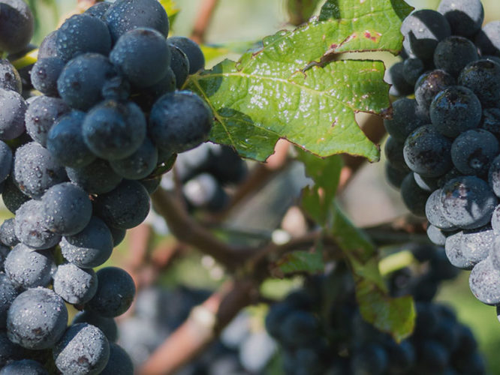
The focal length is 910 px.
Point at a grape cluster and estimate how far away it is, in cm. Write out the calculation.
Location: (206, 175)
Endpoints: (169, 189), (243, 160)
Size in pixels = √((243 - 169)² + (189 - 160)²) = 79 px
Physical size ≈ 3.0 cm
Distance from the camera = focal length · physical size / size in pixels = 910 · 3.0 / 79 = 34.6 cm
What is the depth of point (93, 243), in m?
0.18
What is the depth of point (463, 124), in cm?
19.2
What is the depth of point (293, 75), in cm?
20.1
